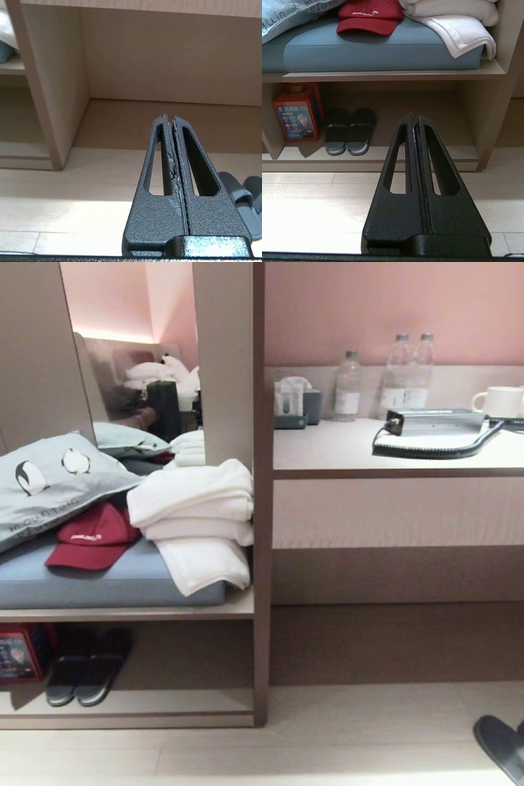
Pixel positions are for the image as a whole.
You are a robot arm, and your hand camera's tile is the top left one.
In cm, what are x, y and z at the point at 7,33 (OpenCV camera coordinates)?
(-33.9, -27.0, 68.1)

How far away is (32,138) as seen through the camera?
38.99 inches

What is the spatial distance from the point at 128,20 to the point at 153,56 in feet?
0.667

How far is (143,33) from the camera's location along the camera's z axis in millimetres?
1102

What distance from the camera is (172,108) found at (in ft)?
4.183

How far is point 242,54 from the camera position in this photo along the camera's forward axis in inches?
43.88

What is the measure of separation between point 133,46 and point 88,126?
44.3 centimetres

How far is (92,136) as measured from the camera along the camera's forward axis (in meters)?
1.104

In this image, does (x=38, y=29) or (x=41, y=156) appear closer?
(x=38, y=29)

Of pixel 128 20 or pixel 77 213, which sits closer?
pixel 77 213

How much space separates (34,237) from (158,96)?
88.0 centimetres

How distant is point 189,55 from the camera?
3.752ft

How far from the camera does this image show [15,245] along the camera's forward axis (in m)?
0.737

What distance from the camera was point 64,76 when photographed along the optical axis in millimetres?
909

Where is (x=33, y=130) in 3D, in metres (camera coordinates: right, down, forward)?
(-0.408, -0.001, 1.031)

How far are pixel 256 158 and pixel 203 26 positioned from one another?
0.643 meters
